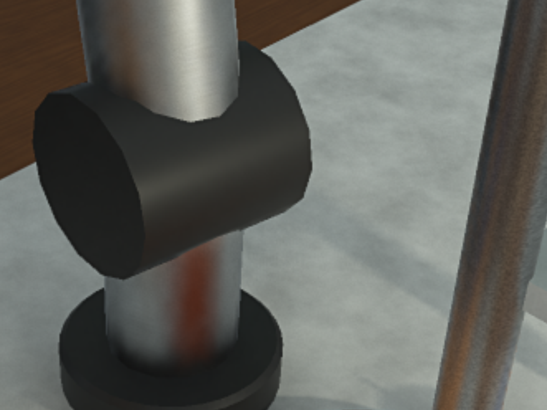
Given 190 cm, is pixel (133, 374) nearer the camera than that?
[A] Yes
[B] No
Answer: [A] Yes
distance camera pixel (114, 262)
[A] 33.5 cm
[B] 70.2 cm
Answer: [B] 70.2 cm
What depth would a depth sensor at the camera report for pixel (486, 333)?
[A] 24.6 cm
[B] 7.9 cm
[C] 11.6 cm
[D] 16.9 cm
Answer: [A] 24.6 cm
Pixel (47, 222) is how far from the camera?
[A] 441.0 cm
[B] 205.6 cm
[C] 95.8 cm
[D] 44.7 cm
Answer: [C] 95.8 cm
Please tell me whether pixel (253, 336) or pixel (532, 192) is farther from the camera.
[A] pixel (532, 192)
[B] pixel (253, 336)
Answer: [B] pixel (253, 336)
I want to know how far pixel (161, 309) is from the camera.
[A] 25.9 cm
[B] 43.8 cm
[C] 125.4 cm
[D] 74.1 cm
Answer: [D] 74.1 cm
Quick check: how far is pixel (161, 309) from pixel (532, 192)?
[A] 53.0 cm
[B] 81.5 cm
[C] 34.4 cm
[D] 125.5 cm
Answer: [A] 53.0 cm
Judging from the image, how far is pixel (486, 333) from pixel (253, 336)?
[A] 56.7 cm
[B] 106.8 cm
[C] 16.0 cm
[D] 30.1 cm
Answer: [A] 56.7 cm
